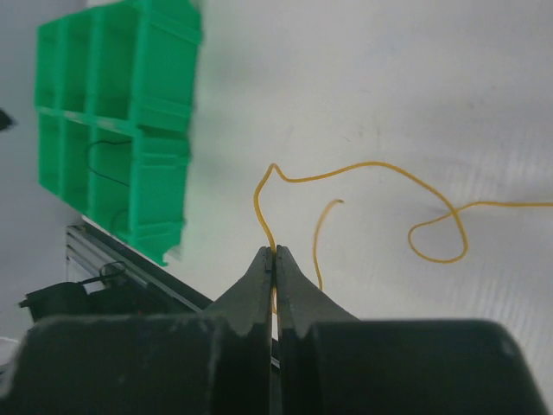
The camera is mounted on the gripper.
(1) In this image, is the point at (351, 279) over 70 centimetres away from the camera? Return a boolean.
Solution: False
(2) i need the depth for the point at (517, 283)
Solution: Around 22.8 centimetres.
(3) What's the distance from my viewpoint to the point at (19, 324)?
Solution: Around 72.1 centimetres.
